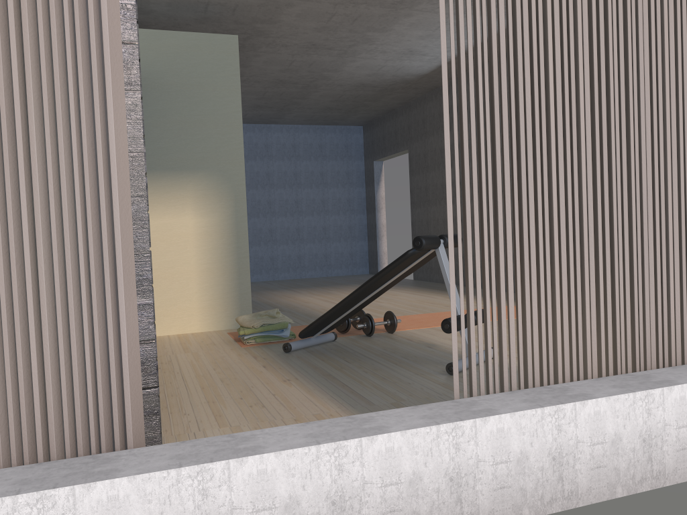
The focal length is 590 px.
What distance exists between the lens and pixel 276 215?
10595 mm

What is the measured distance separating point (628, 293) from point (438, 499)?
101 centimetres

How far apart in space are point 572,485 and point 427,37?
209 inches

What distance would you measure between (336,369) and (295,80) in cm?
512

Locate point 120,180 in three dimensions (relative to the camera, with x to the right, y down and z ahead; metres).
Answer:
(-0.57, -0.20, 1.51)

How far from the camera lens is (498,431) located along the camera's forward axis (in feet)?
5.39

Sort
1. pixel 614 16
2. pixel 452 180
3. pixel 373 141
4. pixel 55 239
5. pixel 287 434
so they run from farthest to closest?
pixel 373 141
pixel 452 180
pixel 614 16
pixel 287 434
pixel 55 239

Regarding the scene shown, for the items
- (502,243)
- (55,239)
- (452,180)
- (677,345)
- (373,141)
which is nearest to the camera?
(55,239)

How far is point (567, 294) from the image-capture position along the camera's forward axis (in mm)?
1959

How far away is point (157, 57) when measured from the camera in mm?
4873

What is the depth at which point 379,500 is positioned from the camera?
1.53 m

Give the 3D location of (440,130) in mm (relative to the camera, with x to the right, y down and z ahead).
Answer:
(1360, -1783, 8345)

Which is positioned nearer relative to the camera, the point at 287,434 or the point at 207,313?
the point at 287,434

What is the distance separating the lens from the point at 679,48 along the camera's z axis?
6.88 ft

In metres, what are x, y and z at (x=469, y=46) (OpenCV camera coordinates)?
(0.39, -0.65, 1.82)

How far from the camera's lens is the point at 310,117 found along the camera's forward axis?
10022mm

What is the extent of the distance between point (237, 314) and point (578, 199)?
3635 mm

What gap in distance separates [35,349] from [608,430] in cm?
159

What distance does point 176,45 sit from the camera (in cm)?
492

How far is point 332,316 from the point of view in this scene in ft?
12.5

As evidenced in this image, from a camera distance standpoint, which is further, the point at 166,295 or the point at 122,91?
the point at 166,295

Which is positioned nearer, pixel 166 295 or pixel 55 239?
pixel 55 239

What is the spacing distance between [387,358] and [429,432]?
210cm
